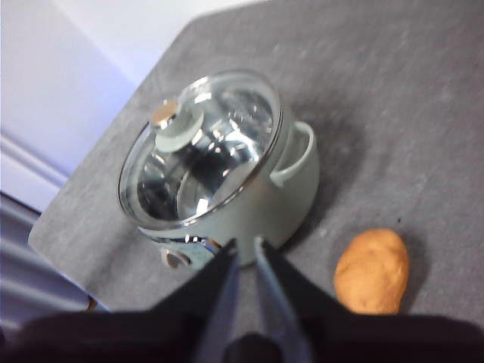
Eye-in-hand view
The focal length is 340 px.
Prompt: If a laser pointer held at the potato put its dot on the lid, in which direction across the image was it shining, left or right? Format: JSON
Response: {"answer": "left"}

Prompt: If you scatter-plot the objects' pixel coordinates on matplotlib's default y-up axes without inverting them, which of the lid or the potato is plotted higher? Format: JSON
Response: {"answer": "the potato"}

Prompt: If someone who confuses left with right were asked to point at the object on the left here, which would they point at, the lid or the potato? Format: JSON
Response: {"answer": "the potato"}

Prompt: Starting at the camera, which would the arm touch after the shorter straight move, the lid or the potato? Format: JSON
Response: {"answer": "the potato"}

Prompt: If a flash went off at the camera, which object would its light reach first, the lid or the potato? Format: JSON
Response: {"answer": "the potato"}

